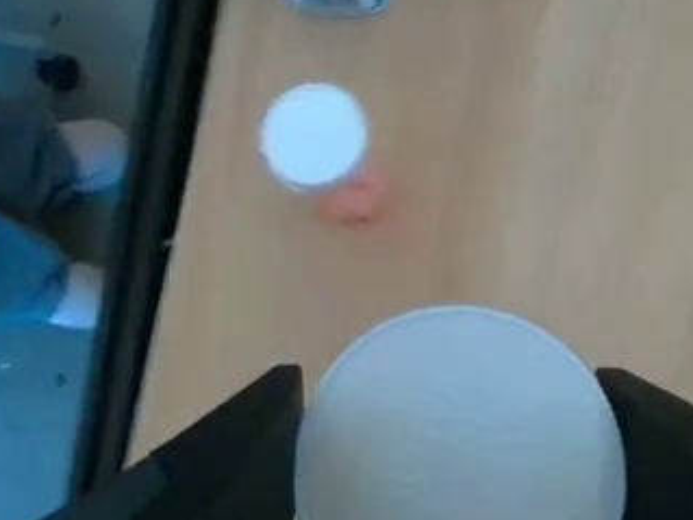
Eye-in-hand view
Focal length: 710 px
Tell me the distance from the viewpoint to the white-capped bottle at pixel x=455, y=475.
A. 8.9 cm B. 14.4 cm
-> A. 8.9 cm
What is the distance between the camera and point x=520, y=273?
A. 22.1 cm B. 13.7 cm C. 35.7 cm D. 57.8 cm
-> A. 22.1 cm
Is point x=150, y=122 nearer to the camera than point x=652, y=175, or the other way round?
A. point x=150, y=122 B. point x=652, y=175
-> B. point x=652, y=175
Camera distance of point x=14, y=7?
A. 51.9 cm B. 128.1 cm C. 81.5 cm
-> B. 128.1 cm
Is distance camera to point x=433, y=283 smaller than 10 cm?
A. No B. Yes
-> A. No
